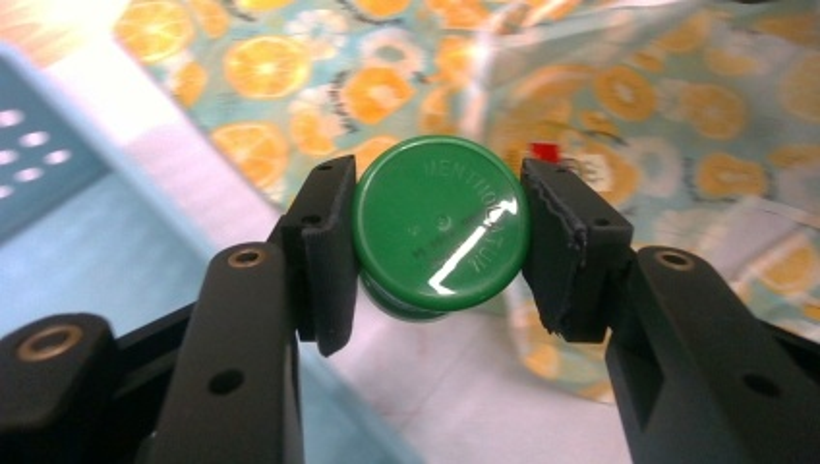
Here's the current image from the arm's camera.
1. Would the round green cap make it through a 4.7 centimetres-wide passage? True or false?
true
